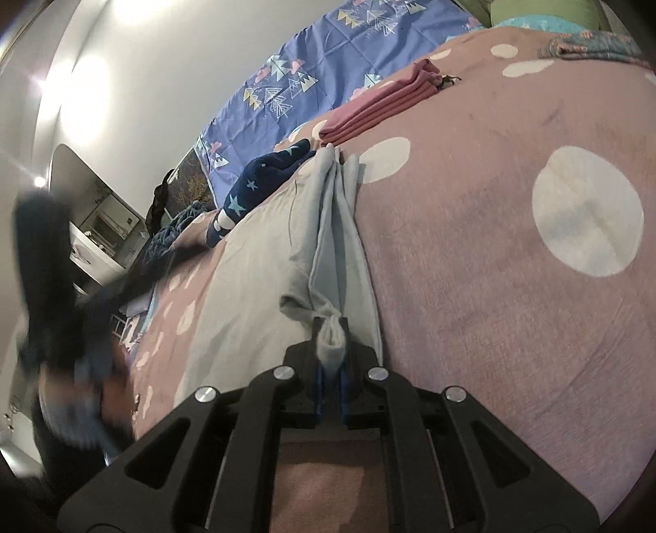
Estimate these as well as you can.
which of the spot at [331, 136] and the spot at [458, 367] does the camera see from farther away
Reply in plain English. The spot at [331, 136] is further away.
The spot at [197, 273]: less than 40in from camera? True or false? true
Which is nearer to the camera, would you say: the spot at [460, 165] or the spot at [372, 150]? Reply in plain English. It's the spot at [460, 165].
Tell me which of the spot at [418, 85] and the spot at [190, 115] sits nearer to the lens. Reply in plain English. The spot at [418, 85] sits closer.
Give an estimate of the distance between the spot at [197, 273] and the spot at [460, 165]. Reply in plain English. Straight line: 20.8in.
